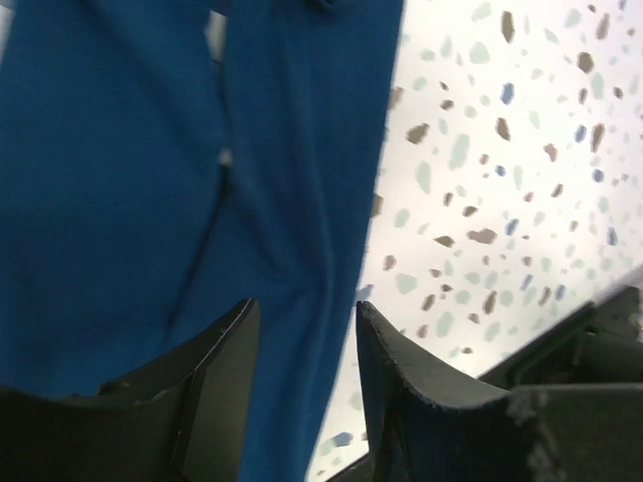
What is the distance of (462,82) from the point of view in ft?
0.881

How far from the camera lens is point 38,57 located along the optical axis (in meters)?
0.158

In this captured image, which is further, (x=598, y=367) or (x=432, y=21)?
(x=598, y=367)

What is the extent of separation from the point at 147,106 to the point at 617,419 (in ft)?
0.648

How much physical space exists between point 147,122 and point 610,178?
15.87 inches

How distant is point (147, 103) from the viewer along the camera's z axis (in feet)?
0.586

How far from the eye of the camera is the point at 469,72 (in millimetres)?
270

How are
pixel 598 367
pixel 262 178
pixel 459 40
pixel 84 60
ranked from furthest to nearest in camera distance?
pixel 598 367
pixel 459 40
pixel 262 178
pixel 84 60

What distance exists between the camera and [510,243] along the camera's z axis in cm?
32.3

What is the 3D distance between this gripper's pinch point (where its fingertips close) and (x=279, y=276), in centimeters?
8.2

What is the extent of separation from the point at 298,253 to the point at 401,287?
0.087 meters

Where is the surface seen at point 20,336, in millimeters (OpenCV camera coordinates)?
(-138, 42, 174)

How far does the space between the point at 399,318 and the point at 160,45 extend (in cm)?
22.0

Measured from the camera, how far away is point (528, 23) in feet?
0.939

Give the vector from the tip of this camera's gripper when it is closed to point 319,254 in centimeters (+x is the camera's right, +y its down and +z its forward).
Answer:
(0.3, -1.8, 8.8)

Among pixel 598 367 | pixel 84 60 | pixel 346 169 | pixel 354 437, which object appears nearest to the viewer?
pixel 84 60

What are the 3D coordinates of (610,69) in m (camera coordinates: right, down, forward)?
(0.248, -0.153, 0.340)

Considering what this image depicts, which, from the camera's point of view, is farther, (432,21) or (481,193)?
(481,193)

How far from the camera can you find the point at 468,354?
0.324m

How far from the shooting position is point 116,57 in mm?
169

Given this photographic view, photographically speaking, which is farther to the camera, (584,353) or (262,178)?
(584,353)

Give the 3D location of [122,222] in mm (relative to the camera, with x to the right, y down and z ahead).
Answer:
(-98, -10, 185)

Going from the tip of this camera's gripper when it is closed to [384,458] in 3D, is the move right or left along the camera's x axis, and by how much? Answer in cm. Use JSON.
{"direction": "right", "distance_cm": 2.0}

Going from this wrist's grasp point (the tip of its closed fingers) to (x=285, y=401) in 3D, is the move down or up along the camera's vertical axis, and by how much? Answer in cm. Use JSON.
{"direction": "down", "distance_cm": 7.4}

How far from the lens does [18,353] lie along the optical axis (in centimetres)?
17.5

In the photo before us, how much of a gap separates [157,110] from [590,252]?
0.396 m

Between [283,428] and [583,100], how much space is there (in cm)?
35.4
